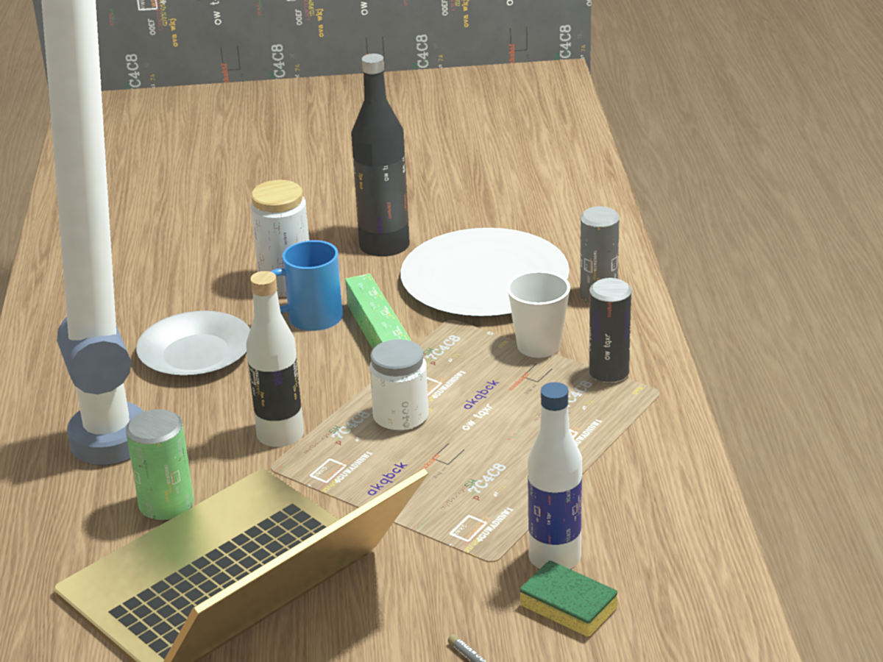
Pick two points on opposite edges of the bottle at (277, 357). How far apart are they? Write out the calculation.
True span ≈ 5.8 cm
Edge pixels: (248, 361), (296, 356)
Span in the image = √((296 - 248)² + (361 - 356)²) = 48 px
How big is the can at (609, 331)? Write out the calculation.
True span ≈ 14.1 cm
Edge pixels: (609, 383), (610, 278)
Span in the image = √((610 - 609)² + (383 - 278)²) = 105 px
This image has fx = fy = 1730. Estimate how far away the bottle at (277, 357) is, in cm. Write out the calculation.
Depth = focal length × true span / span in the image = 1730 × 5.8 / 48 = 209.0 cm
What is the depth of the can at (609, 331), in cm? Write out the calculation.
Depth = focal length × true span / span in the image = 1730 × 14.1 / 105 = 232.3 cm
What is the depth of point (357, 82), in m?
3.061
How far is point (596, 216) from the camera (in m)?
2.359
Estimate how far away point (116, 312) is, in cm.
245.0
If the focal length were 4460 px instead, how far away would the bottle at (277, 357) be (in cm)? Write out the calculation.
Depth = focal length × true span / span in the image = 4460 × 5.8 / 48 = 538.9 cm
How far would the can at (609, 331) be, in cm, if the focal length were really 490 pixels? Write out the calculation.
Depth = focal length × true span / span in the image = 490 × 14.1 / 105 = 65.8 cm
